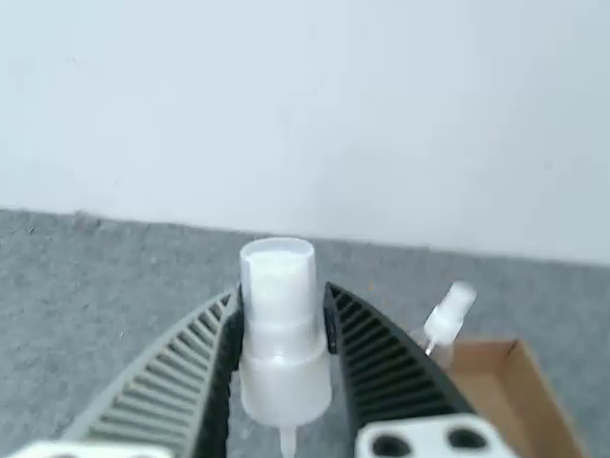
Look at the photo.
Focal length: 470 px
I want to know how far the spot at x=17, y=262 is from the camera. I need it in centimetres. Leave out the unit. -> 49.2
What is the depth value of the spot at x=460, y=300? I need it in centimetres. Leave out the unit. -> 33.6
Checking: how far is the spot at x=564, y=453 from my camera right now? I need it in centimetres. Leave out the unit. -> 37.1
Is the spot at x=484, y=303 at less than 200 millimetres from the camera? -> no
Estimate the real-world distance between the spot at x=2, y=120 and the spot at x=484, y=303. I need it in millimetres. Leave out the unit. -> 605
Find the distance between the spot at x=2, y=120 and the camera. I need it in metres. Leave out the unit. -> 0.557
